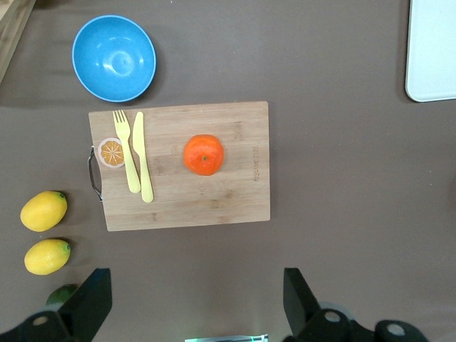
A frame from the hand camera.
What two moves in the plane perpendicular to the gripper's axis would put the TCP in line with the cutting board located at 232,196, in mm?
Move 40 mm right and 39 mm down.
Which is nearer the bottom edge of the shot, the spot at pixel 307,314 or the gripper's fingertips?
The spot at pixel 307,314 is nearer the bottom of the shot than the gripper's fingertips.
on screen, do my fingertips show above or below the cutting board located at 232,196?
The fingertips appear below the cutting board located at 232,196 in the shot.
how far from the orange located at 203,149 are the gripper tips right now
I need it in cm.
I'd put it at 34.4 cm.
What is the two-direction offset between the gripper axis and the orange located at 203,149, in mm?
The gripper should go 13 mm left and 57 mm up.
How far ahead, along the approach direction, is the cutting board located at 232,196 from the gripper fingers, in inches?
About 16.3 in.
